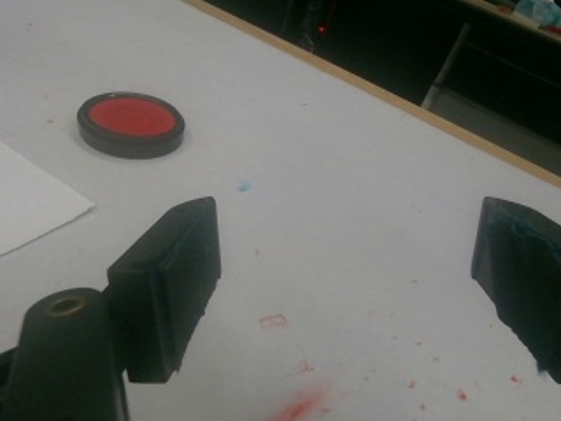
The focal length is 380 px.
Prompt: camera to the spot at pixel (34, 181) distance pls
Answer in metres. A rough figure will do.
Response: 0.23

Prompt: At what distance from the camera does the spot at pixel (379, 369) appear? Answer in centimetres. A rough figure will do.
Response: 18

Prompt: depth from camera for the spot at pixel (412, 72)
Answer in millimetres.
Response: 1581

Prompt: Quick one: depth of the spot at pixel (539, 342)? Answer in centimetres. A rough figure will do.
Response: 7

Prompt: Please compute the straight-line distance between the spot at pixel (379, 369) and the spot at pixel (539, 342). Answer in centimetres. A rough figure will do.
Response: 12

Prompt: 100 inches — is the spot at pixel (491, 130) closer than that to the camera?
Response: yes

